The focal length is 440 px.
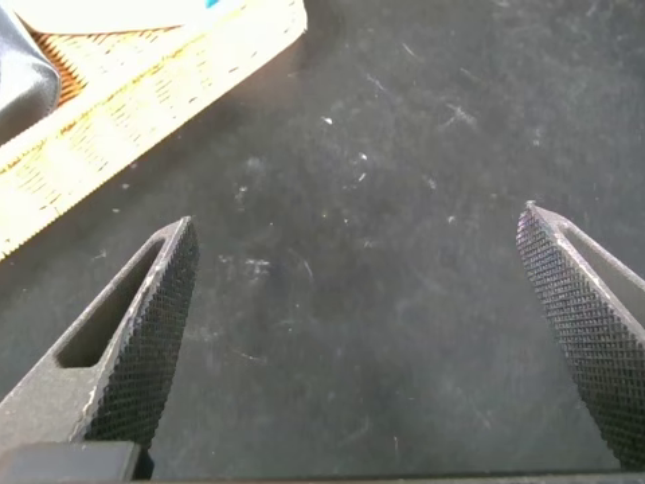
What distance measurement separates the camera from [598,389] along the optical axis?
0.288ft

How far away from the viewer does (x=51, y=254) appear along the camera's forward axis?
0.889 ft

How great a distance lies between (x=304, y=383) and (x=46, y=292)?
0.545ft

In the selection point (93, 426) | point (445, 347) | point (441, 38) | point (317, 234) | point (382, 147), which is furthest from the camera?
point (441, 38)

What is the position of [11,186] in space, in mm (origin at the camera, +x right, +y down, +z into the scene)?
(-170, -31, 235)

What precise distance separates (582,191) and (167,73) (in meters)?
0.286

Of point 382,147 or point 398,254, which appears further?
point 382,147

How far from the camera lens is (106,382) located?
71 millimetres

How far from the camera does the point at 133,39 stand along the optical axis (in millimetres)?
321

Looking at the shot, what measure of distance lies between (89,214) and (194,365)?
0.122 m

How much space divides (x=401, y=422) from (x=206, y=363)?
0.378ft

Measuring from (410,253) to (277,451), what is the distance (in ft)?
0.458

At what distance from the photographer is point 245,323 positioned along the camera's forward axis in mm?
259

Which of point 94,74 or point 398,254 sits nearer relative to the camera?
point 398,254

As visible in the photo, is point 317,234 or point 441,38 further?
point 441,38

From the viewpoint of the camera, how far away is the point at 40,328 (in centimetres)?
25.5

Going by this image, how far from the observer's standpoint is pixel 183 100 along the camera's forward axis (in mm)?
290

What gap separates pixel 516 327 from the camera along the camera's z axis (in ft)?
0.866

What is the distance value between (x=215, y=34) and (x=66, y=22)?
127 mm

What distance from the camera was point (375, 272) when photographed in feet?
0.891

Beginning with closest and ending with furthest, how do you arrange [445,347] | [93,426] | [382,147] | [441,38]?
[93,426] → [445,347] → [382,147] → [441,38]

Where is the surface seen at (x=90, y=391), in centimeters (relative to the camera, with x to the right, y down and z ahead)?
(-3.7, 2.4, 6.9)

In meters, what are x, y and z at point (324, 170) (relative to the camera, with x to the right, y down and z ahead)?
(0.002, -0.049, 0.296)
